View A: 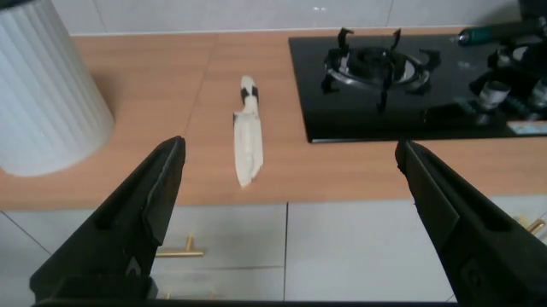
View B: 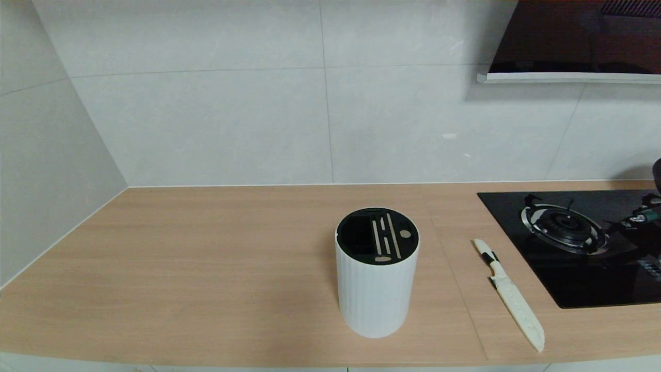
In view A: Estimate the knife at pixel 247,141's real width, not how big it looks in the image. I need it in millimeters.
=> 39 mm
